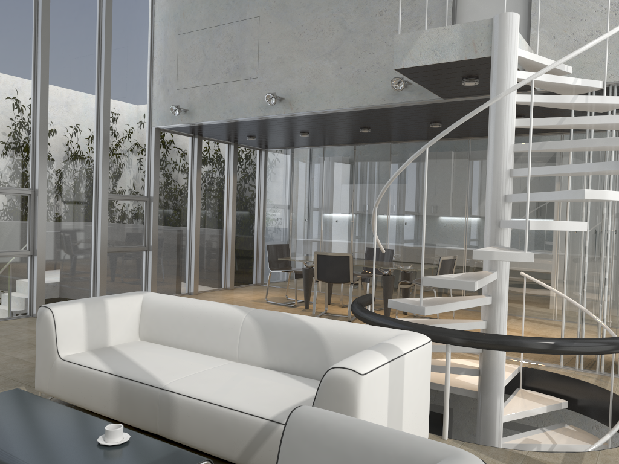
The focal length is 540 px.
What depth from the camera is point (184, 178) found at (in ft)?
29.3

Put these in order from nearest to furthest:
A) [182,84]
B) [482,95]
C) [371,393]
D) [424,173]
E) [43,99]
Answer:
[371,393], [482,95], [43,99], [182,84], [424,173]

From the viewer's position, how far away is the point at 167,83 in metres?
8.08

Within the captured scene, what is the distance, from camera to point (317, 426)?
1777mm

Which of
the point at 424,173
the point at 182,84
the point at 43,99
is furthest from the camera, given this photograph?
the point at 424,173

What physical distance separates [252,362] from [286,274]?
6.66 m

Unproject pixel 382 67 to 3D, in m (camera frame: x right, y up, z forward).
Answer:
(0.83, 1.88, 6.14)

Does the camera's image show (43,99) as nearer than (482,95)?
No

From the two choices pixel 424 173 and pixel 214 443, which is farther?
pixel 424 173

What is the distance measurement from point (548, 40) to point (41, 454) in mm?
5309

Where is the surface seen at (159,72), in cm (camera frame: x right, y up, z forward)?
(-228, 244, 817)

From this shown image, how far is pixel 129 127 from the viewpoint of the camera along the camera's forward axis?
7990 millimetres

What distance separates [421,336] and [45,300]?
5675 mm

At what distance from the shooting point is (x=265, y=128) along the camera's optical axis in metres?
8.05

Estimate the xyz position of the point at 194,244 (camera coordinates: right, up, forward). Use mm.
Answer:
(-1936, -220, 9059)

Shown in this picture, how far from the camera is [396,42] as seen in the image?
4696 mm

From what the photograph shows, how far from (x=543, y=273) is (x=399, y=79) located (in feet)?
12.7

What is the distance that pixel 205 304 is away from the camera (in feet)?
13.0

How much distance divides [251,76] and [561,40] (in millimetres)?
3821

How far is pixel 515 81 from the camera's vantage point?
13.7 ft

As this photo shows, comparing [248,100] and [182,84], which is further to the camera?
[182,84]

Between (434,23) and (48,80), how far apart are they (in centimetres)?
478

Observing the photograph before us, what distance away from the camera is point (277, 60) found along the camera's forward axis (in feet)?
22.8
